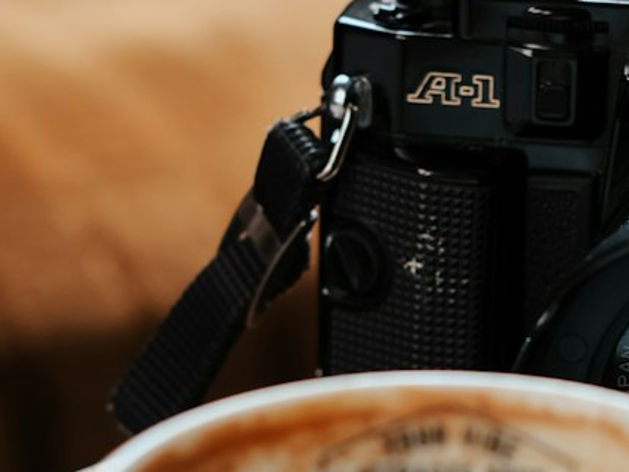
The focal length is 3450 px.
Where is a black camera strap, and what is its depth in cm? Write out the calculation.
Location: (246, 259)
Edge pixels: (135, 428), (361, 77)
Size in the image = √((361 - 135)² + (428 - 77)²) = 417 px
Actual size ≈ 6.5 cm
Distance = focal length × actual size / size in the image = 3450 × 6.5 / 417 = 53.8 cm
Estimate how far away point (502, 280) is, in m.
0.55
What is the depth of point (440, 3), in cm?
55.0
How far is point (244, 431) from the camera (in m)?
0.39
